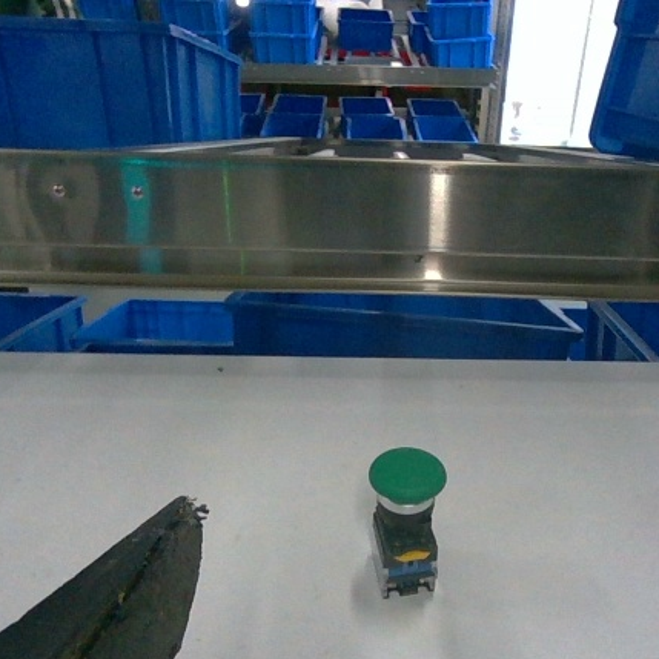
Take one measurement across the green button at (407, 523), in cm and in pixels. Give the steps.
Actual size ≈ 8.0 cm
Endpoints: (407, 447), (407, 595)
Size in pixels = 595 - 447 = 148 px
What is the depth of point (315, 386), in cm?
50.3
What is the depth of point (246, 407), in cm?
47.4
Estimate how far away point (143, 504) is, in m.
0.380
